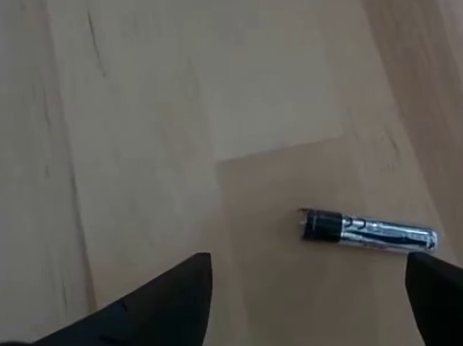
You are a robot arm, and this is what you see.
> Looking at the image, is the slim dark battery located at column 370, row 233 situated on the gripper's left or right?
Right, as far as I can tell.
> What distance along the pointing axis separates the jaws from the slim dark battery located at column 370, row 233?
15 millimeters from the fingertips.
